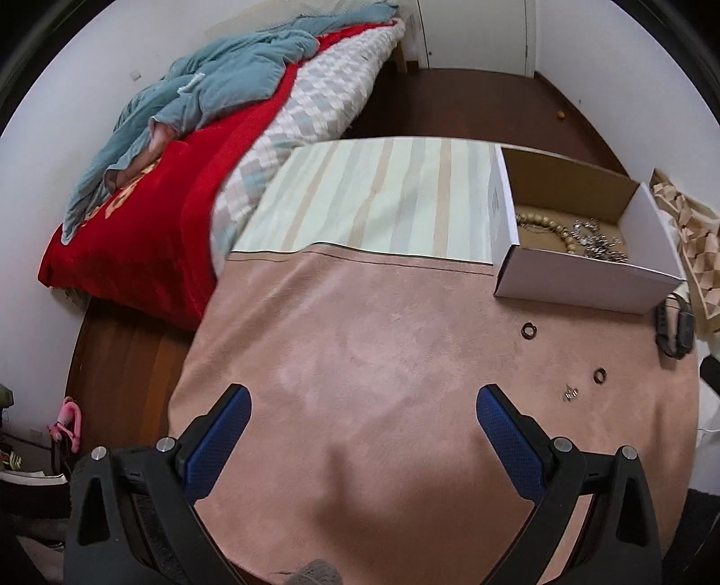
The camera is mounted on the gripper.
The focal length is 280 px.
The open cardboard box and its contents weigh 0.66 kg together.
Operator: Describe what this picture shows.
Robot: An open two-fingered gripper with blue pads is over a table with a pinkish-brown cover, where an open box holds a beaded string and silvery jewelry, with small rings nearby and a bed with red and blue blankets behind.
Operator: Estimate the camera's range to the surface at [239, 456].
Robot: 193 millimetres.
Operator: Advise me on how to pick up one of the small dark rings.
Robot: Pinch it gently by its edges
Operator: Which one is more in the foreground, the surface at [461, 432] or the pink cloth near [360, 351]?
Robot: The surface at [461, 432].
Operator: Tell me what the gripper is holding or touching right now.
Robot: Nothing; it's open and empty
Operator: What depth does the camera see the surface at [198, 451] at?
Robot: 64 millimetres.
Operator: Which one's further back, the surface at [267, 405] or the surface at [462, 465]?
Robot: The surface at [267, 405].
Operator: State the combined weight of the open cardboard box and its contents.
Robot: The box and its contents weigh 0.66 kg together.
